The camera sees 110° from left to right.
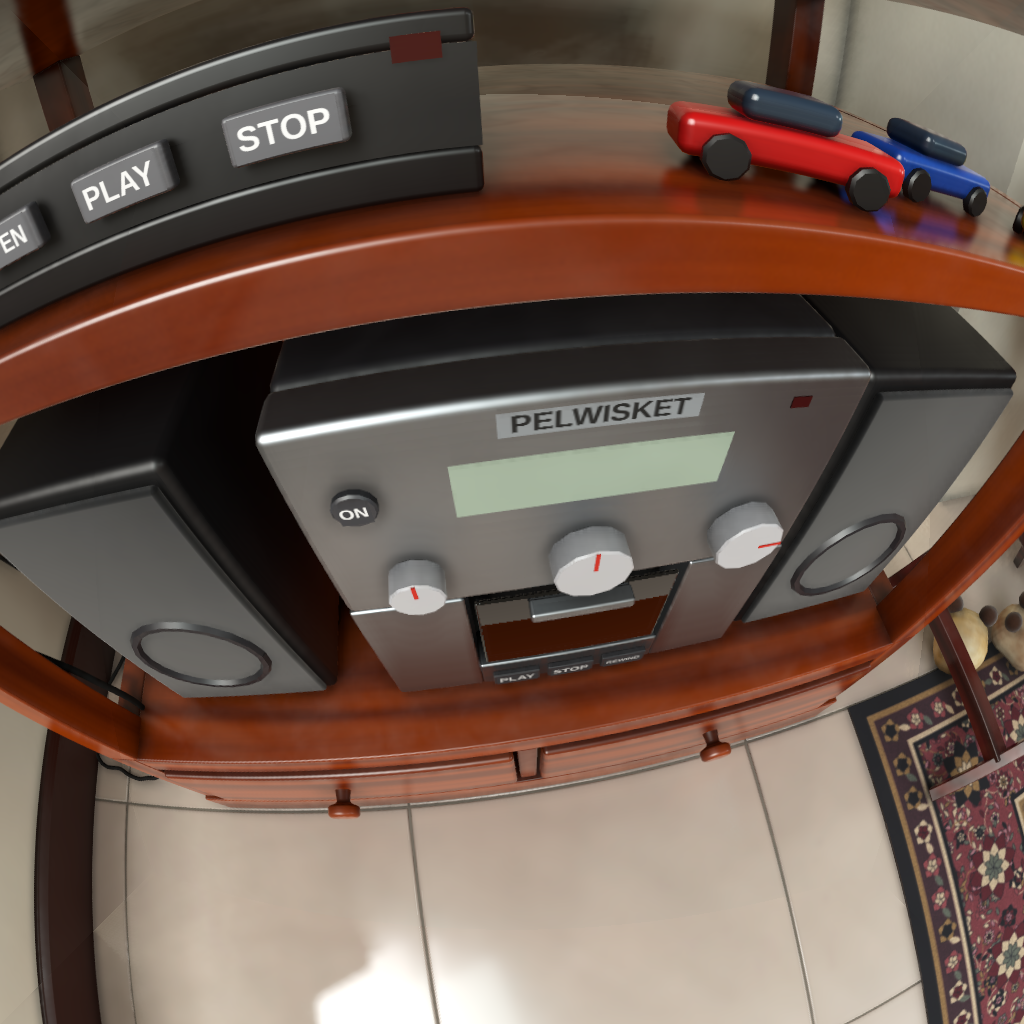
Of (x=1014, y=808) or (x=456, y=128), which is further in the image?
(x=1014, y=808)

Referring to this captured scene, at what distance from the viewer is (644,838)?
49.9cm

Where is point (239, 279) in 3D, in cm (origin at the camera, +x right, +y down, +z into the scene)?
(-5.5, -4.7, 9.1)

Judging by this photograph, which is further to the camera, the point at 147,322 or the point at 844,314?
the point at 844,314

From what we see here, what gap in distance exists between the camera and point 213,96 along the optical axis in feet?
0.241

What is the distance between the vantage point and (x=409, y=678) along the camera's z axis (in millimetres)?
365

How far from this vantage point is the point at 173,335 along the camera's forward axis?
9.7 cm

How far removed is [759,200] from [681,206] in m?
0.027

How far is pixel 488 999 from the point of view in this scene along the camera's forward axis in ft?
1.281

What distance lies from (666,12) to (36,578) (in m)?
0.798

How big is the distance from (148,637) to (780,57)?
28.80 inches

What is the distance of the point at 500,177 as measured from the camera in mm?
113

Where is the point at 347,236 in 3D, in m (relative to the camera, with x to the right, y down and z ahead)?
(-0.033, -0.055, 0.093)

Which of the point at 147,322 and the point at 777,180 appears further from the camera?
the point at 777,180

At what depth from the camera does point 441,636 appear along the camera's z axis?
317mm

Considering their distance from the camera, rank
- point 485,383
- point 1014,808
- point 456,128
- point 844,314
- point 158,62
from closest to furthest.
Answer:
point 456,128 → point 485,383 → point 844,314 → point 158,62 → point 1014,808

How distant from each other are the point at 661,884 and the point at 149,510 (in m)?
0.582

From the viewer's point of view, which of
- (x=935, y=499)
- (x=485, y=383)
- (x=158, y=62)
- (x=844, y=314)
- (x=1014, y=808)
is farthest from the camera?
(x=1014, y=808)

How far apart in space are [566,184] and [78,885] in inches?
33.52

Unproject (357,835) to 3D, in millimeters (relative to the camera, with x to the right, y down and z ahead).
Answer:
(-175, 366, 508)

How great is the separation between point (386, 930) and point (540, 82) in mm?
758

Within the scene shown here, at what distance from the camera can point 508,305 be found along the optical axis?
22.0 cm

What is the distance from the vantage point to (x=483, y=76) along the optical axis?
292 mm
